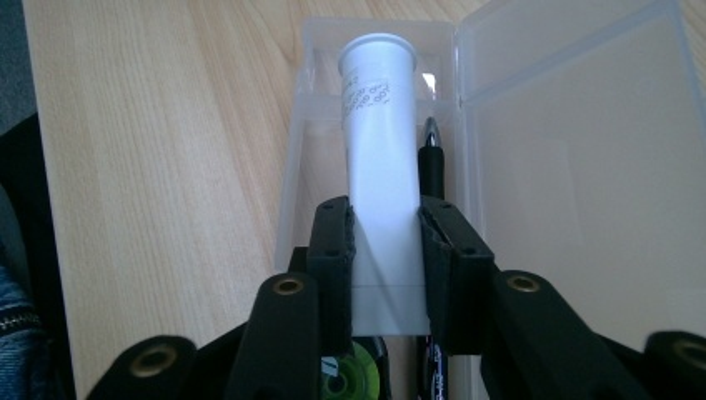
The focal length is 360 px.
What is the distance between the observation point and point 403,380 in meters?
0.140

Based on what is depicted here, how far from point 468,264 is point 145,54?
192 mm

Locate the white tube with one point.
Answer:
(378, 167)

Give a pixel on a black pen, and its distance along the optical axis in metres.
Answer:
(432, 159), 0.156 metres

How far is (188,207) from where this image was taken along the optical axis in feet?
0.525

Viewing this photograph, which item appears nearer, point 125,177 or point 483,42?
point 125,177

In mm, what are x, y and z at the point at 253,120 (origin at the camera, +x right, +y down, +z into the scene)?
(-47, -38, 173)

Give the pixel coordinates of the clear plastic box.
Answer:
(573,175)

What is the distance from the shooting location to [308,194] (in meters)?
0.163

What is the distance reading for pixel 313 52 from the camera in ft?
0.606

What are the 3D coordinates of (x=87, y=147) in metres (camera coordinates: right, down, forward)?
(-0.124, -0.024, 0.168)

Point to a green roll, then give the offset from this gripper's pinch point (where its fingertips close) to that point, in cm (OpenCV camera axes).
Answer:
(355,375), offset (-0.8, 5.5, 1.3)

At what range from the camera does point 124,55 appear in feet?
0.601

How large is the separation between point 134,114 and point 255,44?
0.226 ft

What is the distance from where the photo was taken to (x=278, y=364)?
0.050 m

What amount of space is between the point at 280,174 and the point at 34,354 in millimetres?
135

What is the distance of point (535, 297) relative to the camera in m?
0.064

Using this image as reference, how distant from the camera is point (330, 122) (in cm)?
17.3

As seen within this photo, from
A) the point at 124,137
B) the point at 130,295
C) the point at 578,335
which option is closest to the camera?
the point at 578,335

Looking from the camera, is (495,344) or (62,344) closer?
(495,344)

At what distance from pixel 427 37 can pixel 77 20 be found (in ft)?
0.604
